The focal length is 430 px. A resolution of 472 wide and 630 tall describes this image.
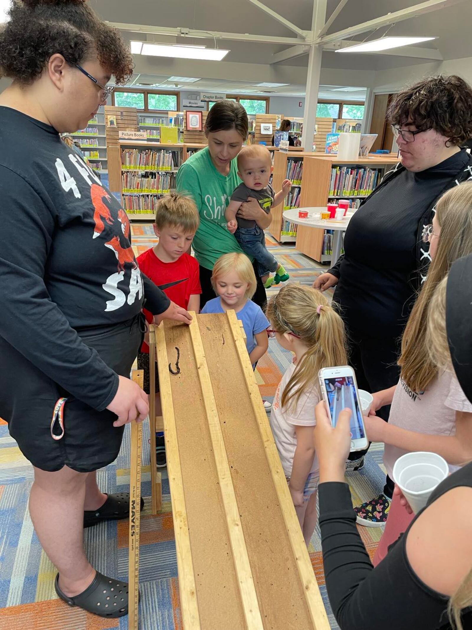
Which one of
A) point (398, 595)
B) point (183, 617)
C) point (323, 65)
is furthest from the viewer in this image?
point (323, 65)

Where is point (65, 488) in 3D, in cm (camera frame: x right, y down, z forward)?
(-54, 55, 136)

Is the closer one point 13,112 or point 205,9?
point 13,112

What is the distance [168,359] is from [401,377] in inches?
32.1

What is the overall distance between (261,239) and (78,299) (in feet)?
5.41

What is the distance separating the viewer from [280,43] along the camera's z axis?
1087 centimetres

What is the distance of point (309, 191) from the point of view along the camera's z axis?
625cm

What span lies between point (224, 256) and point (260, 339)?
1.59 feet

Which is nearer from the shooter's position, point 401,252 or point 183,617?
point 183,617

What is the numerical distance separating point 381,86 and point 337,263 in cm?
1298

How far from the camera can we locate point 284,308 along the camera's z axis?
1.50 metres

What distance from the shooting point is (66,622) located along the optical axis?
1554mm

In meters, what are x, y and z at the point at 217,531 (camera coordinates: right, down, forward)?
(-0.05, 0.59, 1.16)

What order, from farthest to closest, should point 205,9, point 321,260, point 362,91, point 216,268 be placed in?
point 362,91
point 205,9
point 321,260
point 216,268

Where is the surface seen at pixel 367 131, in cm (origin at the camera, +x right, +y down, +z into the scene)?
(423, -590, 1372)

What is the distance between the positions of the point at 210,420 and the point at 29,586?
1.07m

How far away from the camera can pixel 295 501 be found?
1.52m

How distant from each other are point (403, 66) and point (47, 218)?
13577 mm

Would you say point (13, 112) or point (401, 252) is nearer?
point (13, 112)

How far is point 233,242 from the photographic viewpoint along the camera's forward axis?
2410 millimetres

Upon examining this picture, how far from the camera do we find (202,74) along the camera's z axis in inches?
465

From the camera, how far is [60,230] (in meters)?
1.08

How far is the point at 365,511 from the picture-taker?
2.04m
